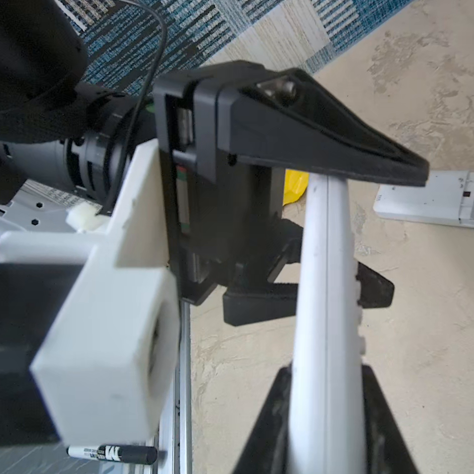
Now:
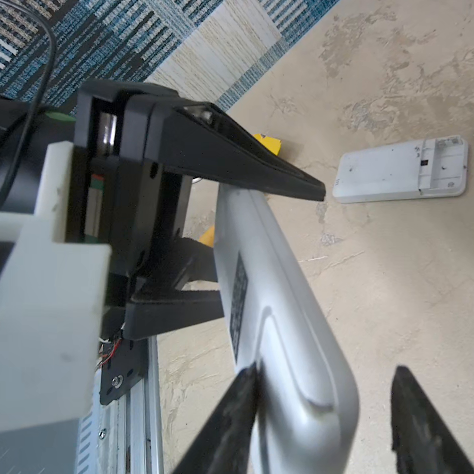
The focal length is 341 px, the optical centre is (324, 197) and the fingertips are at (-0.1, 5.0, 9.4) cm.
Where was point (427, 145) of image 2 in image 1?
[471, 178]
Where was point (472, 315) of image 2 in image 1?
out of view
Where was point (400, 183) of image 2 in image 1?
[441, 209]
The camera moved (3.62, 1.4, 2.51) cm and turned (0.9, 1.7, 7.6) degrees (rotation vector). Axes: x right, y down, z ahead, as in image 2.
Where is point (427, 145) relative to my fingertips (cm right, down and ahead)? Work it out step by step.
Same point in image 1: (471, 178)
Lens distortion: small
With the camera's turn undone = (471, 178) rotated by (-0.9, -1.7, -7.6) degrees = (456, 165)
Parallax in x = 456 - 427 = 29 px
Pixels from centre = 456 - 324 = 132 px
Depth = (focal length * move right - pixels from centre * move ahead) / parallax = (341 * 3.62 - 132 * 2.51) / 29 = (1234.42 - 331.32) / 29 = 903.1 / 29 = 31.1 cm
Right of the camera ≈ 9.4 cm
Down from the camera ≈ -4.4 cm
From the fingertips = (right, down, depth) - fingertips = (9.4, -4.4, 31.1) - (-0.1, 5.0, 9.4) = (9.5, -9.4, 21.7) cm
Between the fingers? no
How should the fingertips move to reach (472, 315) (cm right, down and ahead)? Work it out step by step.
Same point in image 1: out of view, so can't triangulate
Depth ≈ 24.2 cm
Right of the camera ≈ 10.5 cm
Down from the camera ≈ 7.9 cm
From the fingertips = (right, down, depth) - fingertips = (10.5, 7.9, 24.2) - (-0.1, 5.0, 9.4) = (10.6, 2.9, 14.8) cm
Between the fingers? no
